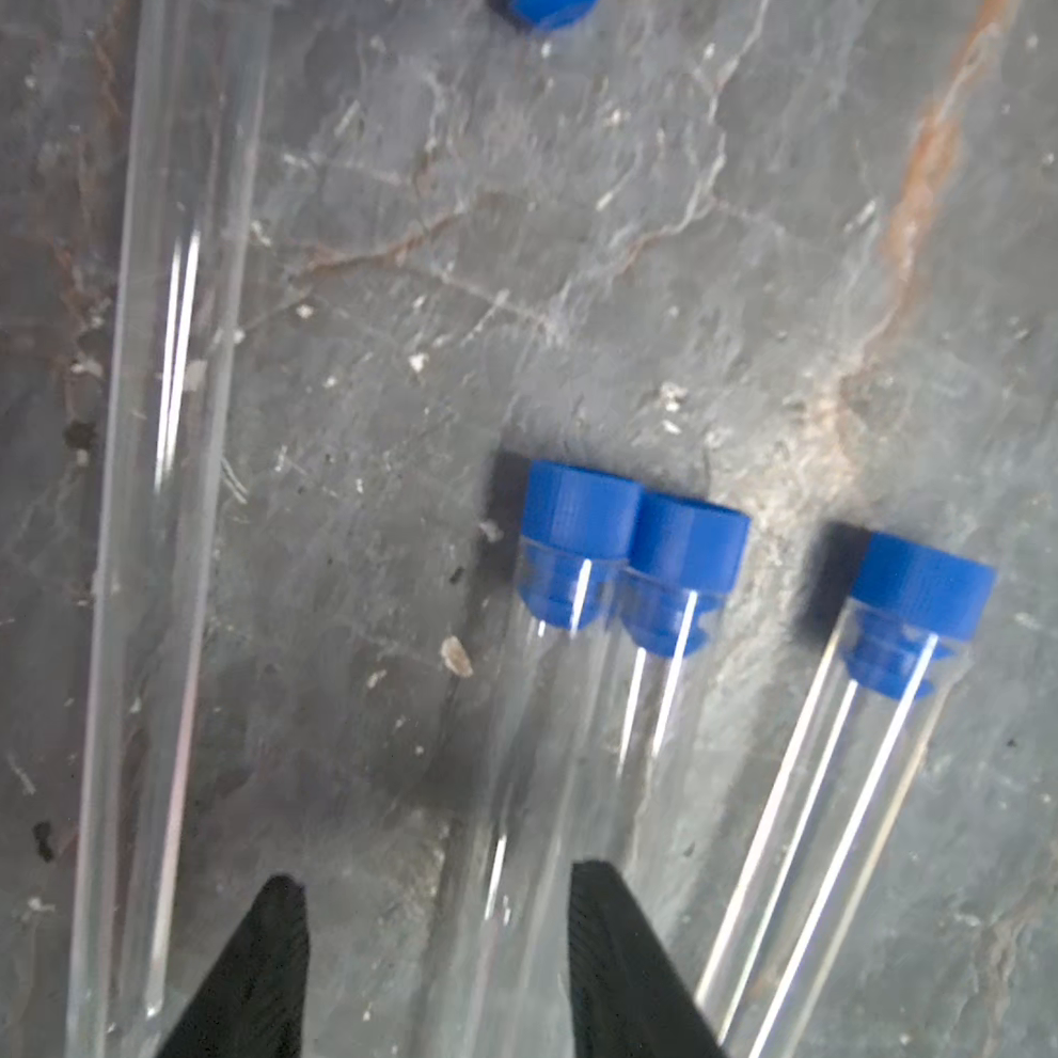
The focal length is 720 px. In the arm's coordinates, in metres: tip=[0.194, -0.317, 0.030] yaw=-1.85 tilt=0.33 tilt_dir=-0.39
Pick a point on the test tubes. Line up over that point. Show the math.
Test tubes: pixel (527, 782)
Going straight down, the gripper lands at: (426, 840)
Offset right in the image ≈ 0.015 m
Offset up in the image ≈ 0.009 m
Image right, in the arm's axes = (cos(yaw), sin(yaw)) = (cos(-1.85), sin(-1.85)) = (-0.276, -0.961)
Image up, in the arm's axes = (-sin(yaw), cos(yaw)) = (0.961, -0.276)
Move = offset right × image right + offset up × image up = 0.015 × (-0.276, -0.961) + 0.009 × (0.961, -0.276) = (0.005, -0.017) m
Goal = tip + move = (0.194, -0.317) + (0.005, -0.017) = (0.199, -0.334) m
Length of the move = √(0.005² + (-0.017)²) = 0.018 m
Lined up before moving (within 0.02 m)? 0.018 < 0.02, so yes
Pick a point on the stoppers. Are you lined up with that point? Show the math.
Stoppers: pixel (575, 525)
Going straight down, the gripper lands at: (426, 840)
Offset right in the image ≈ 0.018 m
Offset up in the image ≈ 0.049 m
Image right, in the arm's axes = (cos(yaw), sin(yaw)) = (cos(-1.85), sin(-1.85)) = (-0.276, -0.961)
Image up, in the arm's axes = (-sin(yaw), cos(yaw)) = (0.961, -0.276)
Move = offset right × image right + offset up × image up = 0.018 × (-0.276, -0.961) + 0.049 × (0.961, -0.276) = (0.042, -0.031) m
Goal = tip + move = (0.194, -0.317) + (0.042, -0.031) = (0.236, -0.348) m
Length of the move = √(0.042² + (-0.031)²) = 0.052 m
Lined up (within 0.02 m)? 0.052 ≥ 0.02, so no
